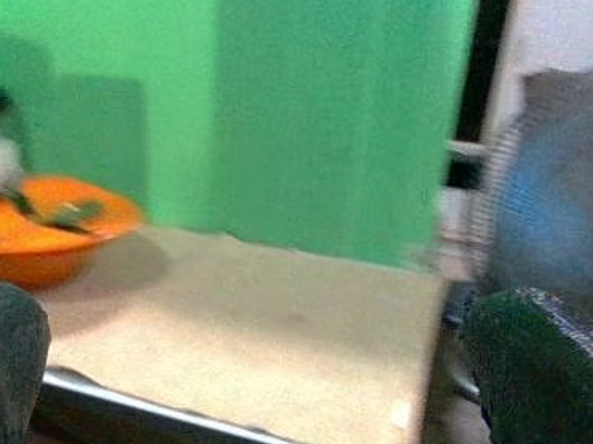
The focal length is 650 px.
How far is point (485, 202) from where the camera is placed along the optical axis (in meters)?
0.936

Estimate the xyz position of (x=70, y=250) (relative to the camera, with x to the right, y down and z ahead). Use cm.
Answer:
(-18.8, 2.4, 52.3)

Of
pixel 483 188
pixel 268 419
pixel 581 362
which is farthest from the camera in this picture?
pixel 483 188

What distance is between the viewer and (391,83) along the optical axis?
63.6 centimetres

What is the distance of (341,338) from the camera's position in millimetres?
537

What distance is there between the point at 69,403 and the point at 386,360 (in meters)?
0.241

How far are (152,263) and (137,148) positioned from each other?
15.3 centimetres

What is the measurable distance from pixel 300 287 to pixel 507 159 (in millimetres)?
422

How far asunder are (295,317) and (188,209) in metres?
0.231

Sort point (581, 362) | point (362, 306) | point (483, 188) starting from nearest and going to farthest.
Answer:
point (581, 362) → point (362, 306) → point (483, 188)

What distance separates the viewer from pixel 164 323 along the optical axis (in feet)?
1.755

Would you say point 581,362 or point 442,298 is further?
point 442,298

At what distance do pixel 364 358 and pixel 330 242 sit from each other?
8.17 inches

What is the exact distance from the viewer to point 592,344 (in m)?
0.081

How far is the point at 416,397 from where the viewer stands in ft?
1.537

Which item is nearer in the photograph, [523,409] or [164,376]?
[523,409]

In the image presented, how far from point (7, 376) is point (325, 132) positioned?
1.968ft

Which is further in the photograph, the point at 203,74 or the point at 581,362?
the point at 203,74

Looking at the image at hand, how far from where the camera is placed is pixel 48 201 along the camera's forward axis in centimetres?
64.0

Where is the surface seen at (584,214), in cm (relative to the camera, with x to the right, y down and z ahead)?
(35.6, -0.8, 86.2)

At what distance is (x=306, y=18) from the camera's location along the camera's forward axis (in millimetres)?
640

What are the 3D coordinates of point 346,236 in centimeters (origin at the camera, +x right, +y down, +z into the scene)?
(5.1, 1.6, 69.0)

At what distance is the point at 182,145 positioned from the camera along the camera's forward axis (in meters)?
0.714
